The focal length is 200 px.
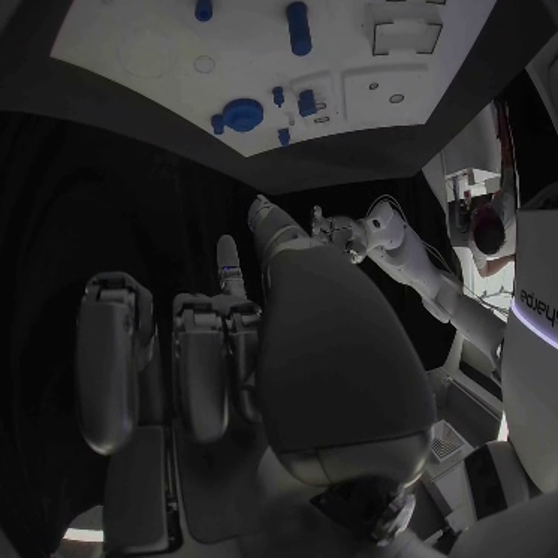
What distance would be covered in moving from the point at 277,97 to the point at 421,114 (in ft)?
0.829

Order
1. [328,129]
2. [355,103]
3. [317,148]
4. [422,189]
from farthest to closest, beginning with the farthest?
[422,189]
[317,148]
[328,129]
[355,103]

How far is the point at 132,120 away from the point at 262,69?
19.8 centimetres

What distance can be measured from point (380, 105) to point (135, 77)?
13.13 inches

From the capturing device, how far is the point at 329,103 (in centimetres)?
24.8

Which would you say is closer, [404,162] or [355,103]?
[355,103]

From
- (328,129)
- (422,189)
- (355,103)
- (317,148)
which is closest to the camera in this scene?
(355,103)

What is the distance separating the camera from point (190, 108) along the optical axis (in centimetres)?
22.4

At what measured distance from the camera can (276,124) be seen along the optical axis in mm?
307

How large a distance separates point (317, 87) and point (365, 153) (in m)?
0.290

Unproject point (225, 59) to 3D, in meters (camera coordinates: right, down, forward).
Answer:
(-0.056, -0.187, 0.158)

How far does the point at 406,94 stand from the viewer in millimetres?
208

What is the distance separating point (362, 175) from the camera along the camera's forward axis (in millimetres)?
612

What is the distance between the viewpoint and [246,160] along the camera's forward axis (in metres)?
0.444

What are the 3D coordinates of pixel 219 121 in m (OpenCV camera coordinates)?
(-0.089, -0.188, 0.256)

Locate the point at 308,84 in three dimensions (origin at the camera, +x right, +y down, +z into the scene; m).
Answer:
(0.039, -0.198, 0.207)

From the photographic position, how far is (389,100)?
0.226 metres

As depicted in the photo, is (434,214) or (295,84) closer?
(295,84)

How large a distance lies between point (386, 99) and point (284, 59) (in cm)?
16.2

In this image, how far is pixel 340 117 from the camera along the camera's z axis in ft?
0.934

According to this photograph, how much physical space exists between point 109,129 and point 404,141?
0.576 metres

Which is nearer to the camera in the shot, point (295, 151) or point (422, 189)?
point (295, 151)

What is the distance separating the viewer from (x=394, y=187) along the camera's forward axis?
1.103m
